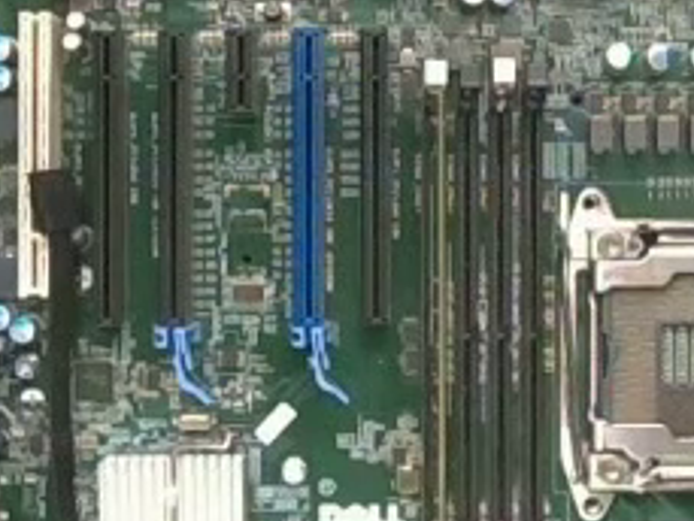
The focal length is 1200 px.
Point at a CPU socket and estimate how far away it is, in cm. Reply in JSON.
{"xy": [680, 343], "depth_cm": 37.0}
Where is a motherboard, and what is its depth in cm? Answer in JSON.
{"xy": [525, 231], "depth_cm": 36.9}
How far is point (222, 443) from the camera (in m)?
0.364
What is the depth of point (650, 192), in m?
0.372
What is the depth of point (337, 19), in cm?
37.1
